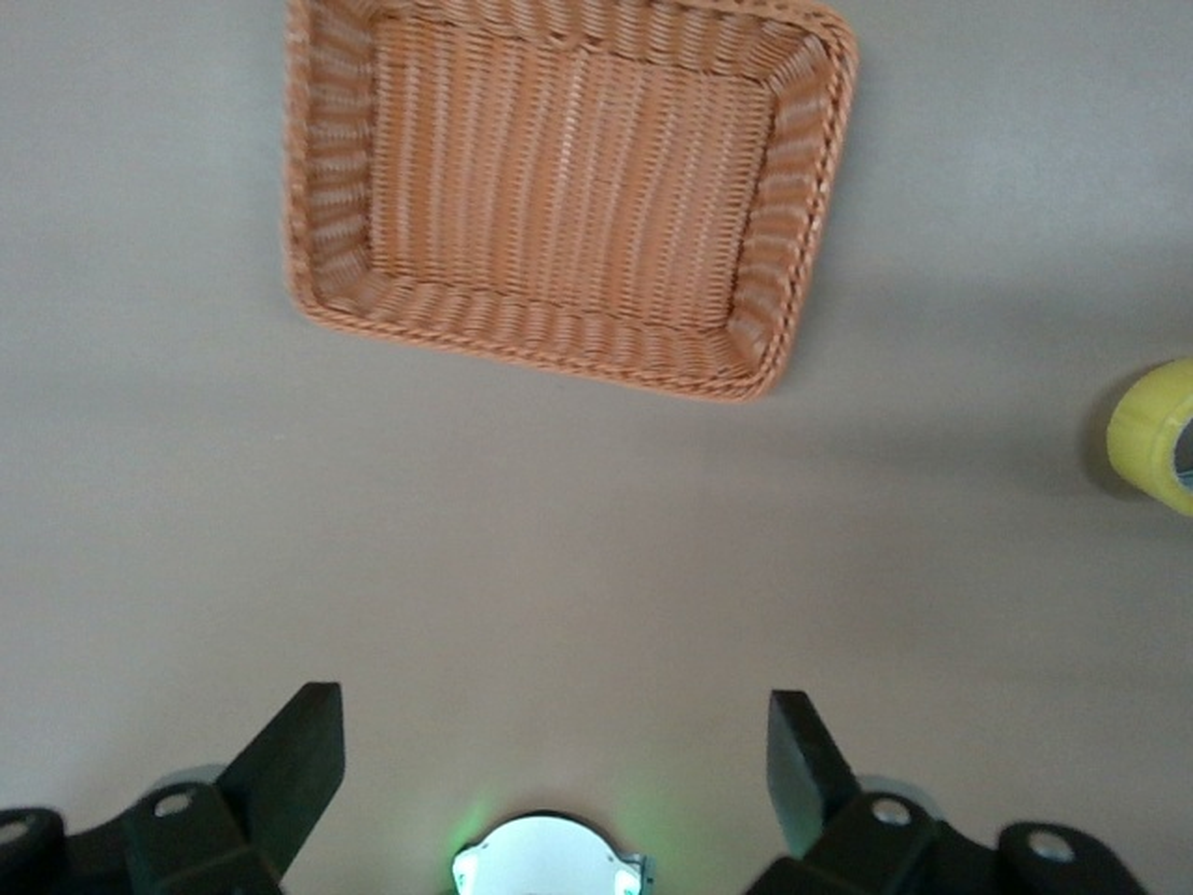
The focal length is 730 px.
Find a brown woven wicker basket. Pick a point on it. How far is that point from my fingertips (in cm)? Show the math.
Where the fingertips would meet: at (556, 728), depth ≈ 16.4 cm
Brown woven wicker basket: at (552, 185), depth ≈ 50.9 cm
Forward = object depth − fingertip depth = 50.9 − 16.4 = 34.5 cm
Right of the fingertips ≈ -2.5 cm
Down from the fingertips ≈ -25.3 cm
Total distance = √(forward² + right² + down²) = √(34.5² + (-2.5)² + (-25.3)²) = 42.9 cm
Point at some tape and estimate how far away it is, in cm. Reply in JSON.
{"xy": [1149, 437], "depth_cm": 51.2}
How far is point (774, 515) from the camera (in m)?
0.586
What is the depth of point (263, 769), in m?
0.116
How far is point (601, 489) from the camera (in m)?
0.586
